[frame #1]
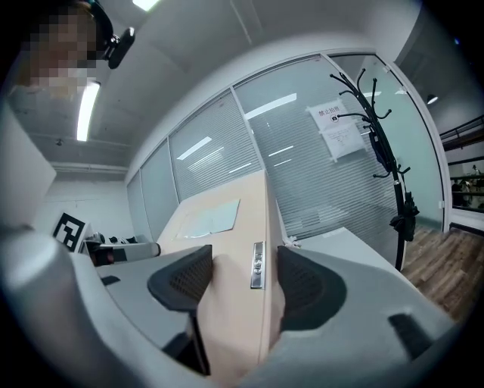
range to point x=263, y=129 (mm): 882
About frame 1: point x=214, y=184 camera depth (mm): 1068
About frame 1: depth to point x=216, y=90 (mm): 1054
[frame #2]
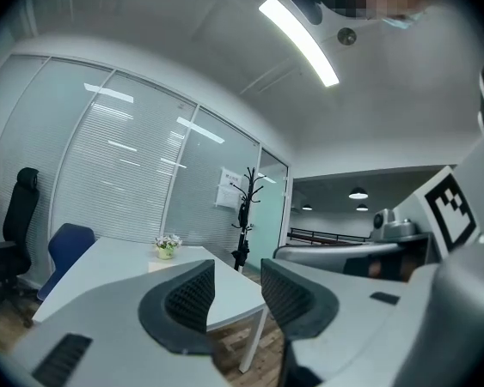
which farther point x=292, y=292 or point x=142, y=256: point x=142, y=256
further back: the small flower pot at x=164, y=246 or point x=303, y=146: point x=303, y=146
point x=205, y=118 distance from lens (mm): 1394
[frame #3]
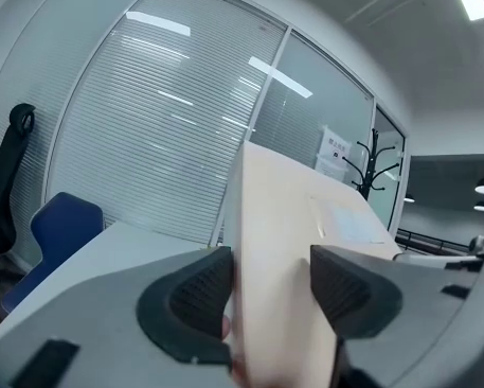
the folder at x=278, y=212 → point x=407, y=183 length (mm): 2363
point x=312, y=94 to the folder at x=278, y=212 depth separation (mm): 789
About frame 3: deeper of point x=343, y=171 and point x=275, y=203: point x=343, y=171
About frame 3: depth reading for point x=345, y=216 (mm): 139
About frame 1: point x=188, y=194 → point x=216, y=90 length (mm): 1247
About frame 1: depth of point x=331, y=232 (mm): 654
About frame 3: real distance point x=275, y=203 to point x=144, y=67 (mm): 1029
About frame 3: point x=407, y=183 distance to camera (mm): 1364
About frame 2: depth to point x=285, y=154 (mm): 2400
